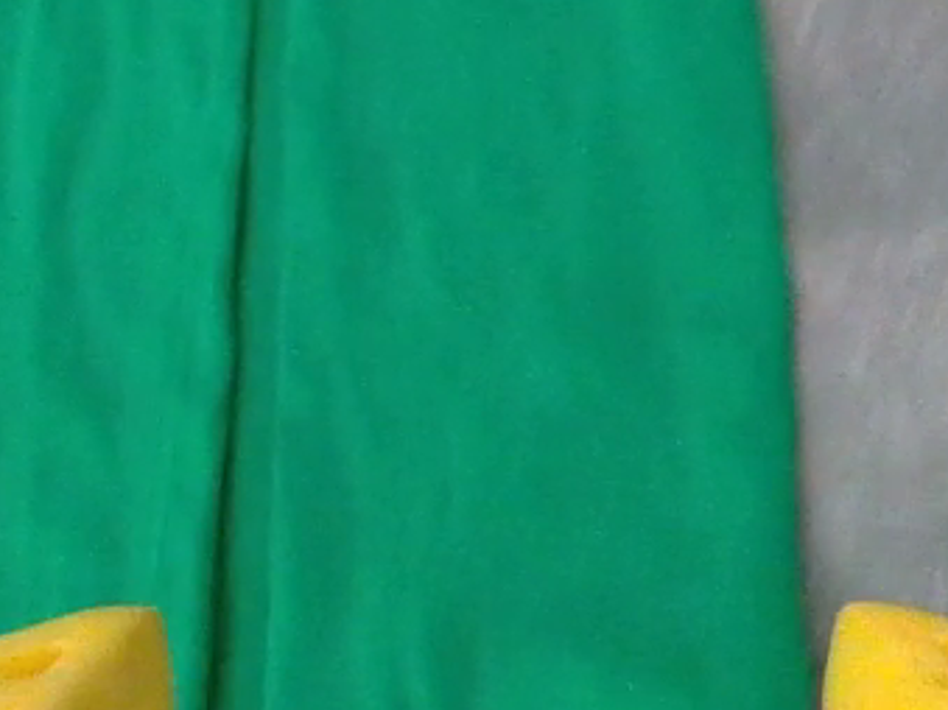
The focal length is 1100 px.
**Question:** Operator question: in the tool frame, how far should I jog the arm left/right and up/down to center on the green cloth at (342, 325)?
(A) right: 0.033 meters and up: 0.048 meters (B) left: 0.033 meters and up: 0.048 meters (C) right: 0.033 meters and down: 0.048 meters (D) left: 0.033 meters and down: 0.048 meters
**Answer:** (D)

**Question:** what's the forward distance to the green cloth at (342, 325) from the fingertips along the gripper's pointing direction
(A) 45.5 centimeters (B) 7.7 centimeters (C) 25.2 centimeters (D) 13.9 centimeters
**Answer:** (D)

